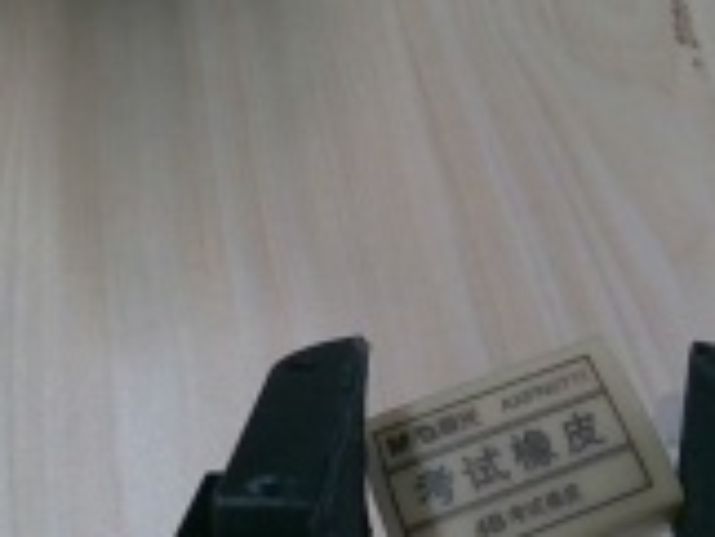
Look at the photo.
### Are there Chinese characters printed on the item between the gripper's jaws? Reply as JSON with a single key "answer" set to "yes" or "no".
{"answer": "yes"}

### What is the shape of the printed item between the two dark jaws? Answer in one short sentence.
It is a rectangular block.

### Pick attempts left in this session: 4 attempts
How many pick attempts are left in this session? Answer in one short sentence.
There are 4 attempts left.

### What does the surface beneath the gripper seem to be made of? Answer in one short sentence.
It seems to be made of light-coloured wood or a wood-grain laminate.

### How far back is the surface at (401, 241) relative to the eraser seen at (521, 494), as seen by the camera?
About 0.145 m.

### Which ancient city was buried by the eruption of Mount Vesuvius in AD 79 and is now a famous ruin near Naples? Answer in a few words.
Pompeii

